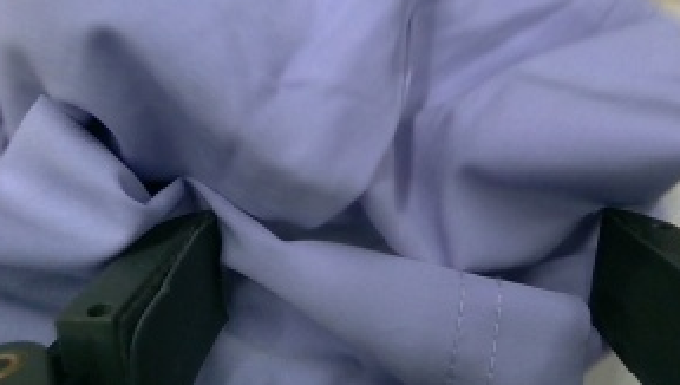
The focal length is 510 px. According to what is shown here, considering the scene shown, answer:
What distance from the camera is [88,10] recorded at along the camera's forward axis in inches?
3.25

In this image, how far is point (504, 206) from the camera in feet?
0.282

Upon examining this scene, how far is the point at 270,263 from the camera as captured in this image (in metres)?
0.087

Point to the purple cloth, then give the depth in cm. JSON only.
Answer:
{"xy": [329, 102], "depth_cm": 8.1}

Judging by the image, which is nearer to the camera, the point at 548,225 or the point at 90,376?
the point at 90,376

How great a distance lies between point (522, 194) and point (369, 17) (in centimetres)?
3.9

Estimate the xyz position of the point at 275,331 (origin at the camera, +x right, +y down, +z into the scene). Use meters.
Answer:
(-0.012, 0.026, 0.097)

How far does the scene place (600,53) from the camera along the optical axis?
0.089m

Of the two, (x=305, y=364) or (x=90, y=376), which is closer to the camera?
(x=90, y=376)

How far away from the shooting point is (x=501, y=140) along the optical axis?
0.081 metres

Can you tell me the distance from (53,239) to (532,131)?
0.078 m

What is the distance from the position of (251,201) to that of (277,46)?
0.027 meters

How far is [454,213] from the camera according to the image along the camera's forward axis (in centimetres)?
8.6

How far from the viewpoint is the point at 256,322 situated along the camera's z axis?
98mm

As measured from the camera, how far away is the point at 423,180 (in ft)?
0.292

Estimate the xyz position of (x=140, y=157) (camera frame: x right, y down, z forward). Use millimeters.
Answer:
(-35, -6, 92)

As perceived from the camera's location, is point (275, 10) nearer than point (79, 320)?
No

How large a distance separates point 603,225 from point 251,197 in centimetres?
6.4
